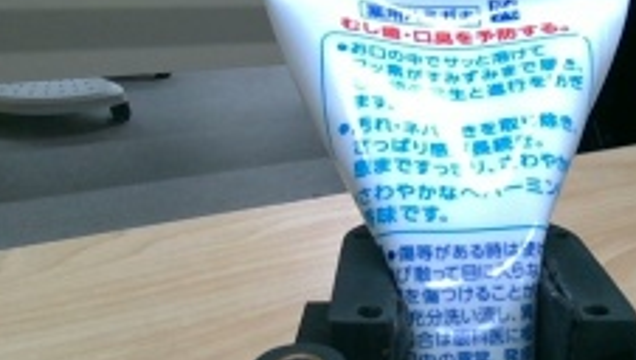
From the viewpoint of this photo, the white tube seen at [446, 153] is 9 centimeters away.
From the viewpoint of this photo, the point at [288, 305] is 30 centimeters away.
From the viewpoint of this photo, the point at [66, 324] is 29 centimeters away.
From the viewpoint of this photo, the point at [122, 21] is 129 centimeters away.
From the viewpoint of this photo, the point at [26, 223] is 145 centimeters away.
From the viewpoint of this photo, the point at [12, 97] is 176 centimeters away.
